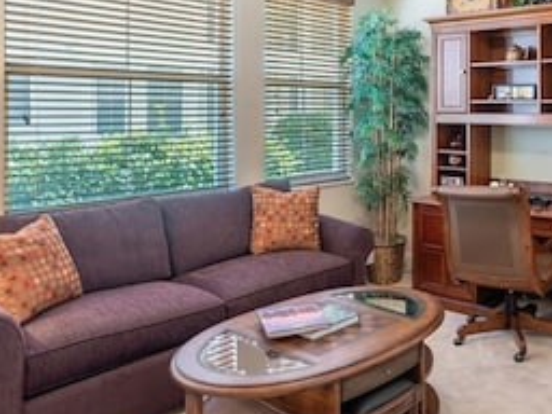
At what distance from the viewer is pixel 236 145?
4.41 m

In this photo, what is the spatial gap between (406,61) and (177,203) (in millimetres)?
2162

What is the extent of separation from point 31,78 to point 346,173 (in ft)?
7.95

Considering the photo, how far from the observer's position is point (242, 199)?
409 centimetres

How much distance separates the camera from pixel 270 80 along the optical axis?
4570mm

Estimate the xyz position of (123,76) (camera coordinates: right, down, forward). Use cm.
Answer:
(-86, -80, 394)

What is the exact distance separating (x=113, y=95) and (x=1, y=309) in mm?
1669

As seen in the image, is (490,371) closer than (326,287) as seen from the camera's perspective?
Yes

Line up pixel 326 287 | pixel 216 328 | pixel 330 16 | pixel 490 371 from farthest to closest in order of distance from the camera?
pixel 330 16
pixel 326 287
pixel 490 371
pixel 216 328

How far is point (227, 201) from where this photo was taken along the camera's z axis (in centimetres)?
402

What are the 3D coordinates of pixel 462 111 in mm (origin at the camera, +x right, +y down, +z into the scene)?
(1374, -709, 4226)

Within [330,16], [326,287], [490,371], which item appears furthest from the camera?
[330,16]

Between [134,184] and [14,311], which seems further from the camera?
[134,184]

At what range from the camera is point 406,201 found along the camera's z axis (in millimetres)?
5117

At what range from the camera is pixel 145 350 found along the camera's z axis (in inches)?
116

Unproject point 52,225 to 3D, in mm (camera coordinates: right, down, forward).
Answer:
(-1030, 76, 3322)

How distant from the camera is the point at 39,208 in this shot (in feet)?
12.1

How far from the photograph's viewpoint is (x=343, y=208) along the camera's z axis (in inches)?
199

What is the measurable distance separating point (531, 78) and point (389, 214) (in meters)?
1.66

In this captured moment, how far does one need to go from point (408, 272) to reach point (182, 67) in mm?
2491

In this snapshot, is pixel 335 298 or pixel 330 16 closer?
pixel 335 298

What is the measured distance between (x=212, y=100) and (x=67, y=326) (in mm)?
1978

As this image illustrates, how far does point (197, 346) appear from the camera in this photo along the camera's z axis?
95.9 inches
